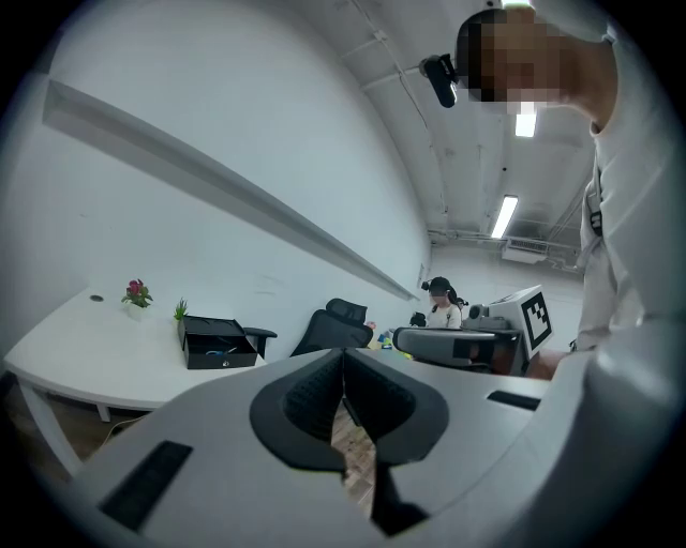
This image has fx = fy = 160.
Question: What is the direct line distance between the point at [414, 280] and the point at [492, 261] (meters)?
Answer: ~2.55 meters

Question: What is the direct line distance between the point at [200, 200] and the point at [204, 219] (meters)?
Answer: ~0.10 meters

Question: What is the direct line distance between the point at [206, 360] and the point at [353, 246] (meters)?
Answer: ~1.18 meters

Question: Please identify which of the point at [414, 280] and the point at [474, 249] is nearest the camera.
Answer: Should be the point at [414, 280].

